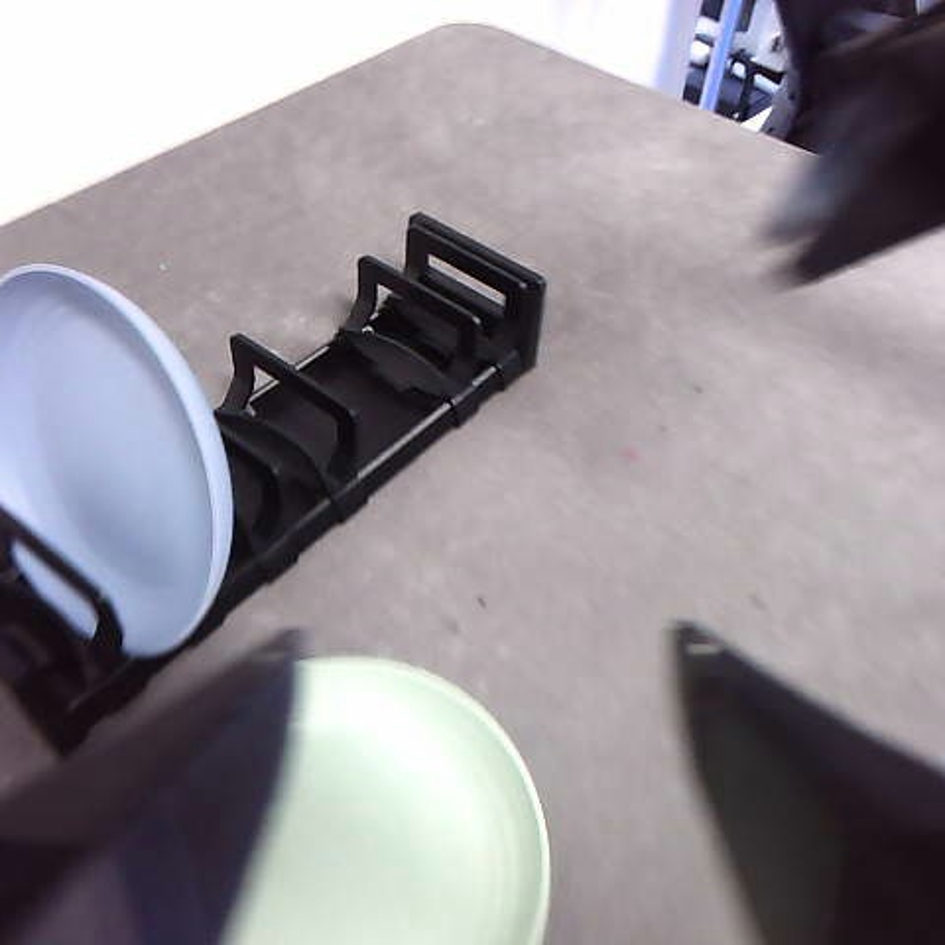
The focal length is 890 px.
Input: How far to the side of the end effector does the blue plate seen at <89, 441> lie? Use meters. No need to be exact. Leave out the unit. Use signs: + is right.
Output: -0.21
Input: how far till the fingertips are even with the green plate seen at <402, 829>
Use meters. No need to be exact. Leave out the unit.
Output: 0.23
Input: Advance the TCP 0.14 meters along its approach direction: would it remain short of the blue plate seen at <89, 441>? Yes or no?
Output: Yes.
Input: what correction lines the end effector up with the green plate seen at <402, 829>? horizontal and vertical
Use meters. No need to be exact. Leave out the unit. Use signs: + is right and up.
Output: [-0.04, -0.24]
